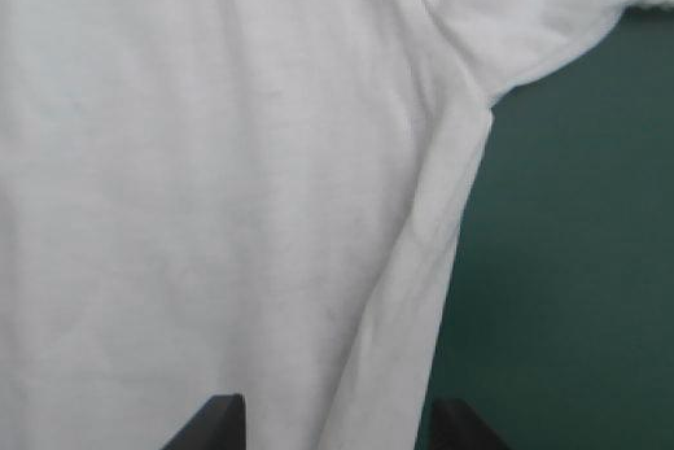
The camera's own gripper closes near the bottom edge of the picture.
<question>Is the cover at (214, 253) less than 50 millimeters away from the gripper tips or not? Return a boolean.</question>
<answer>False</answer>
